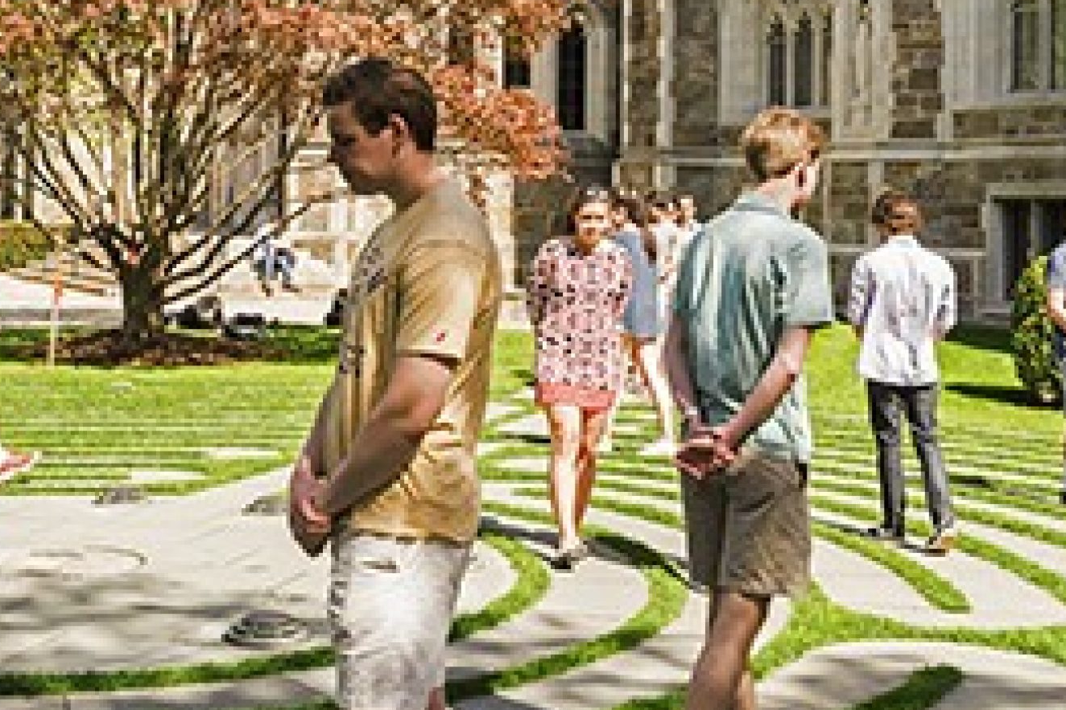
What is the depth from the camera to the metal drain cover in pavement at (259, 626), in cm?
667.2
